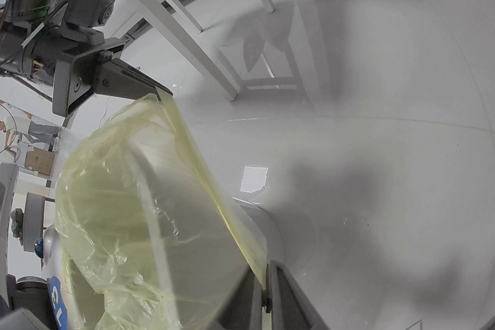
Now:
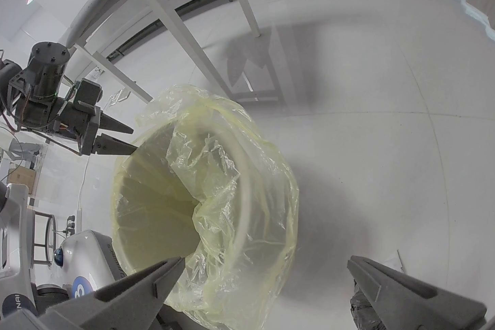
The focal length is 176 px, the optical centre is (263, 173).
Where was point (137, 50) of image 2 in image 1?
[147, 34]
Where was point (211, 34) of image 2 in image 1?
[219, 13]
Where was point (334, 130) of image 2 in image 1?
[367, 143]
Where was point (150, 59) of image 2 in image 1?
[157, 43]
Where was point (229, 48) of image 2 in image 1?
[236, 27]
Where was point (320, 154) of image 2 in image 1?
[343, 179]
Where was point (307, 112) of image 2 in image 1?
[330, 113]
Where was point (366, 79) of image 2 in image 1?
[412, 72]
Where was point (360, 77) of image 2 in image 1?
[404, 69]
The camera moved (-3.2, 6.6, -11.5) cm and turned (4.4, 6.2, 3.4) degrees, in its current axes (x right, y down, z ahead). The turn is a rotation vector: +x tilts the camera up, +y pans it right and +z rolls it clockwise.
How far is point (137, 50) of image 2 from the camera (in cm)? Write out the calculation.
In image 1: (147, 34)
Lens distortion: too large to triangulate
Depth ≈ 111.7 cm
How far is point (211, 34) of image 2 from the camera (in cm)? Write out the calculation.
In image 1: (219, 13)
Lens distortion: too large to triangulate
Depth ≈ 74.4 cm
